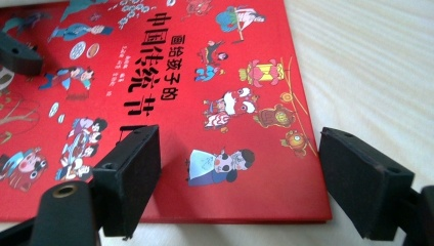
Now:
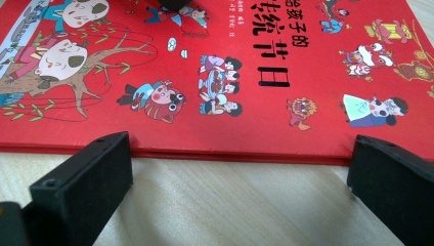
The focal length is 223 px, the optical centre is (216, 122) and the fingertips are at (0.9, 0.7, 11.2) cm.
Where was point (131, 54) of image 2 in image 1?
[16, 123]
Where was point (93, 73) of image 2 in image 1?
out of view
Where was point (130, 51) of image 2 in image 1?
[16, 120]
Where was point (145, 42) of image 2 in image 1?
[32, 109]
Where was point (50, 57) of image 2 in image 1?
out of view
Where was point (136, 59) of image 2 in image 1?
[19, 128]
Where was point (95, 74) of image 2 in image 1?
out of view
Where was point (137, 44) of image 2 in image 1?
[25, 112]
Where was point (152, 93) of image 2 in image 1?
[20, 162]
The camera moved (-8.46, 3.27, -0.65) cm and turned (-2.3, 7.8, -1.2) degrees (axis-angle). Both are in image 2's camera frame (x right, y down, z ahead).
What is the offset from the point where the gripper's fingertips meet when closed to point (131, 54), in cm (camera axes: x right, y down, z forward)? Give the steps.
Same point in image 1: (16, 123)
Lens distortion: small
With the camera's turn undone = (16, 123) rotated by (2.3, -7.8, 1.2) degrees = (-47, 108)
Parallax in x = -47 − 131 = -178 px
Pixels from centre = -47 − 216 = -263 px
Depth = (focal length × move right − pixels from centre × move ahead) / parallax = (223 × (-8.46) − (-263) × (-0.65)) / (-178) = (-1886.58 − 170.95) / (-178) = -2057.53 / (-178) = 11.6 cm
Right of the camera = (x − centre x) × depth / focal length = (131 − 216) × 11.6 / 223 = -4.4 cm
Down from the camera = (y − centre y) × depth / focal length = (54 − 122) × 11.6 / 223 = -3.5 cm
From the fingertips = (right, down, depth) − fingertips = (-4.4, -3.5, 11.6) − (0.9, 0.7, 11.2) = (-5.3, -4.2, 0.4) cm
Between the fingers? no
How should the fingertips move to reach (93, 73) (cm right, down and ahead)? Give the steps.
Same point in image 1: out of view, so can't triangulate
Estimated depth ≈ 11.2 cm
Right of the camera = (x − centre x) × depth / focal length = (93 − 216) × 11.2 / 223 = -6.2 cm
Down from the camera = (y − centre y) × depth / focal length = (73 − 122) × 11.2 / 223 = -2.5 cm
From the fingertips = (right, down, depth) − fingertips = (-6.2, -2.5, 11.2) − (0.9, 0.7, 11.2) = (-7.1, -3.2, 0.0) cm
Between the fingers? no
